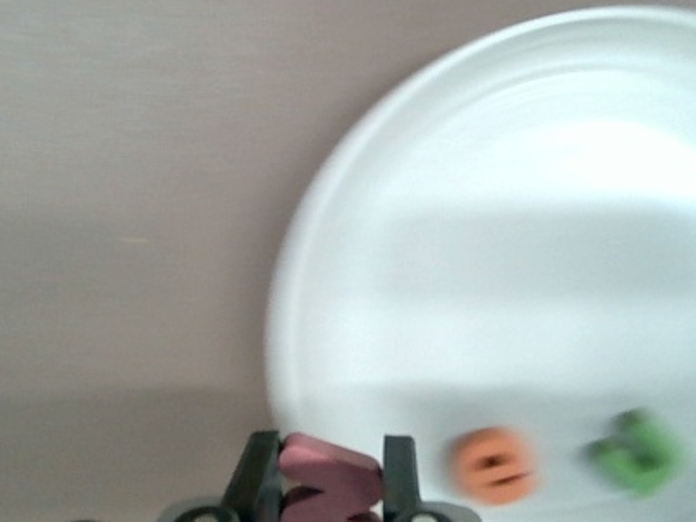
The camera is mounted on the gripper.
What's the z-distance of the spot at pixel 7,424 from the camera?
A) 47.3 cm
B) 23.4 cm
B) 23.4 cm
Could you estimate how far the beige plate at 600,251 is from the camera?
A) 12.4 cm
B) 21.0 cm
B) 21.0 cm
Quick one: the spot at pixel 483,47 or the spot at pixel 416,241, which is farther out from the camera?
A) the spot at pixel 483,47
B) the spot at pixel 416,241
B) the spot at pixel 416,241
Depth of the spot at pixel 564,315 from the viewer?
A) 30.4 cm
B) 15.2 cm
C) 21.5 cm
C) 21.5 cm
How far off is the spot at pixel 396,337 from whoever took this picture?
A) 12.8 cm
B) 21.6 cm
B) 21.6 cm
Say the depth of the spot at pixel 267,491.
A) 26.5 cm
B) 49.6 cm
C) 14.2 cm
C) 14.2 cm
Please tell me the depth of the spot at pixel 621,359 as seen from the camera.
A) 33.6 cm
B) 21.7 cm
B) 21.7 cm
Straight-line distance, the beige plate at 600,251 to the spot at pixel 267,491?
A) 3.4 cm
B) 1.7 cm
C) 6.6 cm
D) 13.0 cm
D) 13.0 cm
